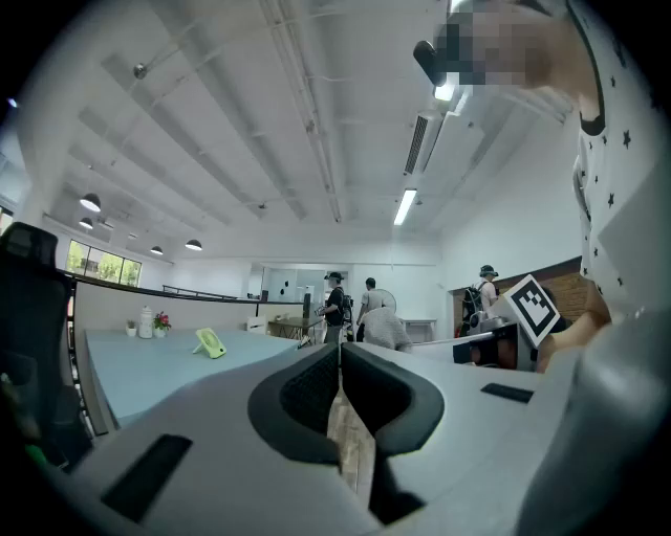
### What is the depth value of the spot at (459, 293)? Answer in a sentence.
From the lens, the spot at (459, 293) is about 3.31 metres away.

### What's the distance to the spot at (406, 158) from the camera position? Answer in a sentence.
From where the picture was taken, the spot at (406, 158) is about 2.36 metres away.

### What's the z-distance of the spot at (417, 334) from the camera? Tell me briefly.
The depth of the spot at (417, 334) is 3.62 metres.

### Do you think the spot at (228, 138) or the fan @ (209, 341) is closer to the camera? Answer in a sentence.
Between the spot at (228, 138) and the fan @ (209, 341), the one more in the foreground is the fan @ (209, 341).

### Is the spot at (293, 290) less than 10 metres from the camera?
Yes

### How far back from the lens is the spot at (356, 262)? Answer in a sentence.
The camera's distance to the spot at (356, 262) comes out to 4.39 metres.

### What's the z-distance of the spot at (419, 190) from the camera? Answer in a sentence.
The z-distance from the camera to the spot at (419, 190) is 2.86 metres.

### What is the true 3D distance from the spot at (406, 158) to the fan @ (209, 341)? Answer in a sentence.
Between the spot at (406, 158) and the fan @ (209, 341), the distance is 3.42 metres.

